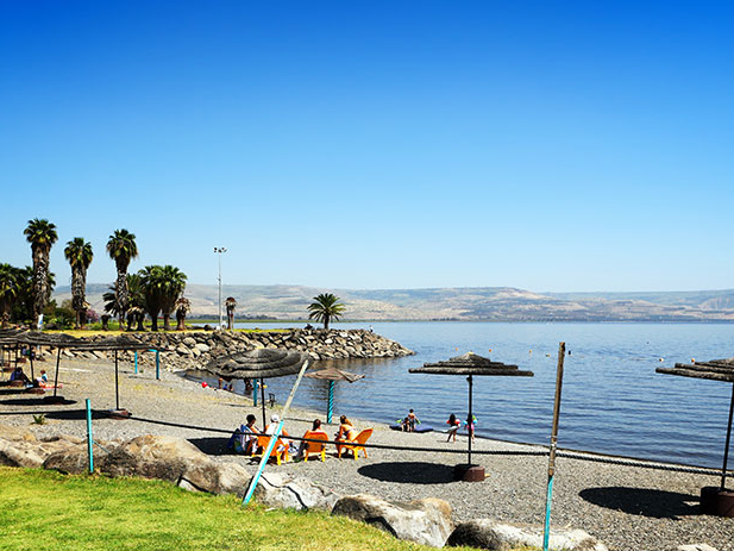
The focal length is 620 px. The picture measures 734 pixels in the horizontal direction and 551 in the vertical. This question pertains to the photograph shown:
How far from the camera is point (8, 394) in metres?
26.0

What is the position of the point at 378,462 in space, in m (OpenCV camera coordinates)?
(0.32, 5.09, 16.93)

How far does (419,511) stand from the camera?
372 inches

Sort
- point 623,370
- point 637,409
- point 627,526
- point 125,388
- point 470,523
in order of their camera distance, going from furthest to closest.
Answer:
1. point 623,370
2. point 637,409
3. point 125,388
4. point 627,526
5. point 470,523

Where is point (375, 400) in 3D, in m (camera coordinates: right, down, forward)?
(0.59, 9.00, 44.73)

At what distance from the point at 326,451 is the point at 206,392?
22700 mm

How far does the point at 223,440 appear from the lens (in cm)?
1901

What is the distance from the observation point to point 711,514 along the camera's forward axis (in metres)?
12.7

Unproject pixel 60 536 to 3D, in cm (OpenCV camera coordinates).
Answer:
(-390, 331, 784)

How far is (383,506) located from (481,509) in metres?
4.16

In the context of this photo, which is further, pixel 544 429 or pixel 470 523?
pixel 544 429

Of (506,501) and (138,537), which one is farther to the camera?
(506,501)

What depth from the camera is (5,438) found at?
1304 centimetres

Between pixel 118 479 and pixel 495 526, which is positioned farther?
pixel 118 479

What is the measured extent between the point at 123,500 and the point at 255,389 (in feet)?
83.4

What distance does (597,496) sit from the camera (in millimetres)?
13869

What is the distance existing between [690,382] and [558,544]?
57771 millimetres

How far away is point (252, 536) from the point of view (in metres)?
8.10

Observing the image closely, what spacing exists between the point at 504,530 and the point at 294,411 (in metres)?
24.9

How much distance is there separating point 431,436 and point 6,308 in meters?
67.1

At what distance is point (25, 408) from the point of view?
22825 millimetres

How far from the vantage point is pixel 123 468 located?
1109 centimetres

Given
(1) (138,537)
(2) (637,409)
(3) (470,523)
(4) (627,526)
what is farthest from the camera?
(2) (637,409)
